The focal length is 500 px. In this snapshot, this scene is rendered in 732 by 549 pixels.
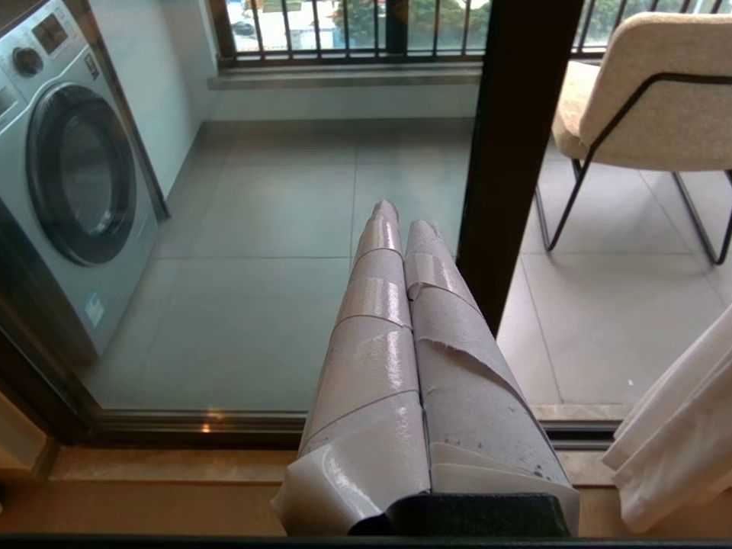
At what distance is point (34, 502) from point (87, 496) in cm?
11.2

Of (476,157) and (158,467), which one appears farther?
(158,467)

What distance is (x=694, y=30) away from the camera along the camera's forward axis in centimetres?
102.0

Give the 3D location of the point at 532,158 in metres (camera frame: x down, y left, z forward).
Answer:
(-0.134, -0.193, 0.582)

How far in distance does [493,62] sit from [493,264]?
0.289m

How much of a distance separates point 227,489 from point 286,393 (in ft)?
0.922

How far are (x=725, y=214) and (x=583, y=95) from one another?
30.82 inches

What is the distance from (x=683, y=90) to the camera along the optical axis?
1.137 m

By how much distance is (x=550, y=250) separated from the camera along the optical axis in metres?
1.627

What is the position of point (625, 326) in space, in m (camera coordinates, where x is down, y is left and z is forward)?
(0.151, -0.744, 1.428)

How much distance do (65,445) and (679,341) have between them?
1.598 meters

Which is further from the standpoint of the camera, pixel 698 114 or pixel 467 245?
pixel 698 114

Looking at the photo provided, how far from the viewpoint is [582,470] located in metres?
1.155

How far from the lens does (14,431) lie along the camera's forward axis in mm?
1009

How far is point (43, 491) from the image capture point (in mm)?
1073

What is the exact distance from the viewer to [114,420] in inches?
43.45

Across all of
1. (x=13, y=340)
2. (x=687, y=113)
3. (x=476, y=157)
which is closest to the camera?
(x=476, y=157)

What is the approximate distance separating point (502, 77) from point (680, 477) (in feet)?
2.572

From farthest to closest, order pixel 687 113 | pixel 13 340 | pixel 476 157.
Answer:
pixel 687 113, pixel 13 340, pixel 476 157

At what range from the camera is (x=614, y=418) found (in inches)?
48.23

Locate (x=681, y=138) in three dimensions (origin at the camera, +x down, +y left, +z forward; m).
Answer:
(-0.339, -0.783, 1.241)

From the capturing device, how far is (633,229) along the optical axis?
65.36 inches

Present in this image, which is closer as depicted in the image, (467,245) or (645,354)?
(467,245)
